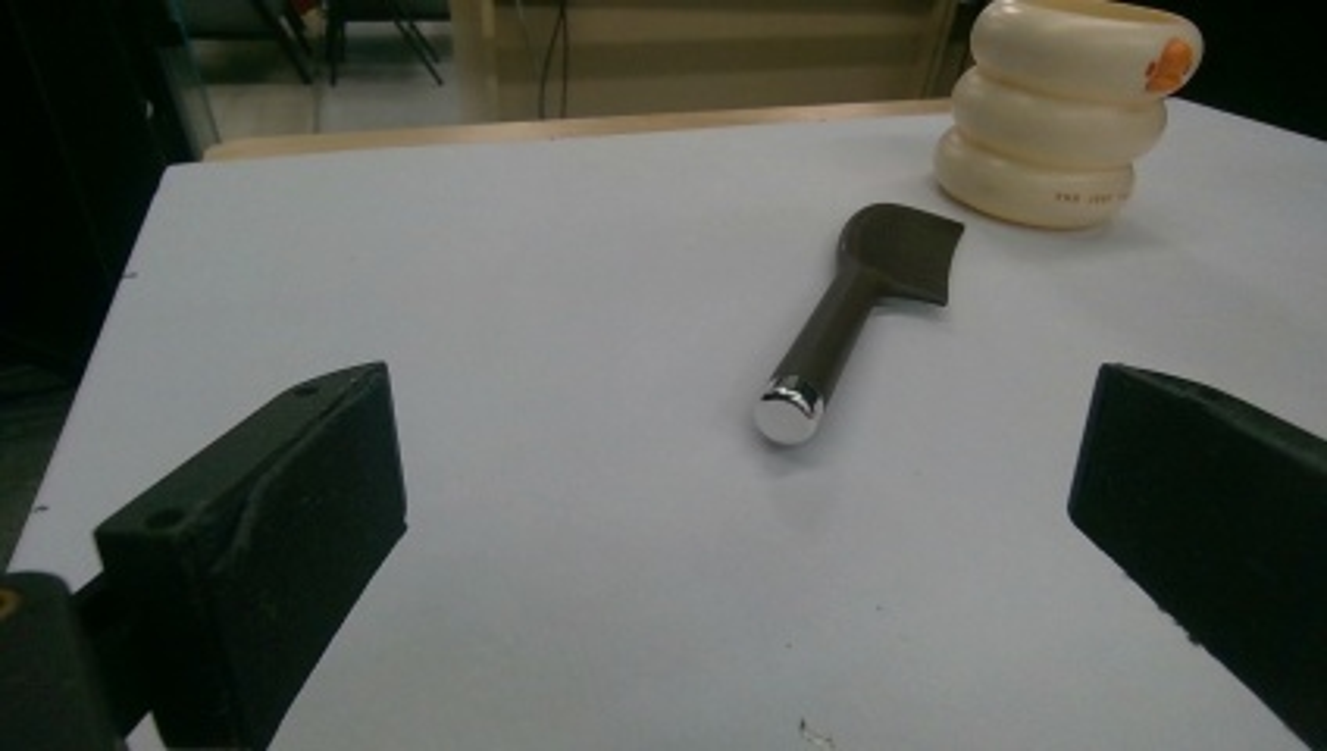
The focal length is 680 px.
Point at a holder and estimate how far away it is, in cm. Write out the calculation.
Pixel: (1068, 117)
Edge pixels: (961, 78), (1159, 138)
Apparent size = √((1159 − 961)² + (138 − 78)²) = 207 px
Actual size ≈ 9.8 cm
Depth = focal length × actual size / apparent size = 680 × 9.8 / 207 = 32.2 cm
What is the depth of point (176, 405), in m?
0.196
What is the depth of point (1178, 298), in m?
0.305
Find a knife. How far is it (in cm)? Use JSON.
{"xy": [859, 305], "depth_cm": 24.8}
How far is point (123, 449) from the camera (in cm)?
18.3
